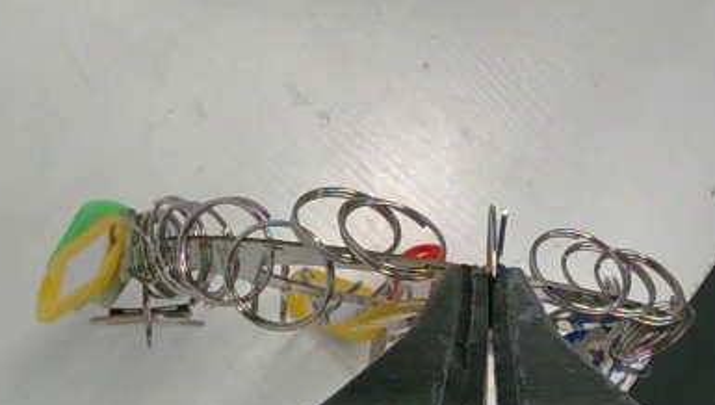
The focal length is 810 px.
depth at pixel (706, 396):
37.0 centimetres
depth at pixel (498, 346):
10.2 centimetres
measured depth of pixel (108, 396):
33.4 centimetres
